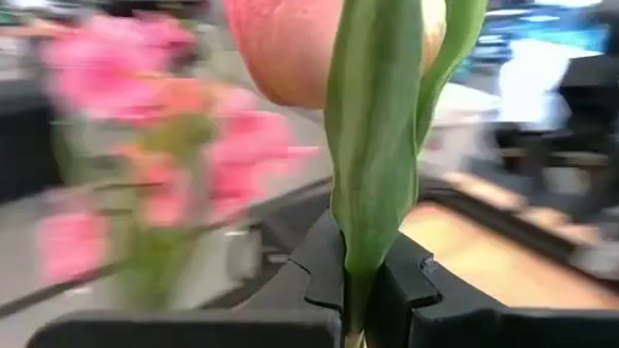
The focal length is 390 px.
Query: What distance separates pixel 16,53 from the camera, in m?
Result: Approximately 2.216 m
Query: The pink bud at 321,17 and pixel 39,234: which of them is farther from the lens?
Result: Pixel 39,234
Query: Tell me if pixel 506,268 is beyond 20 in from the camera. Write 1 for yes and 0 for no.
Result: 1
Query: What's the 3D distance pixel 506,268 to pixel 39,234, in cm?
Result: Approximately 208.2 cm
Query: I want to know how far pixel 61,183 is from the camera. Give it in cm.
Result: Approximately 223.2 cm
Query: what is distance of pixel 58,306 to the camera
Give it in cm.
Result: Approximately 155.6 cm
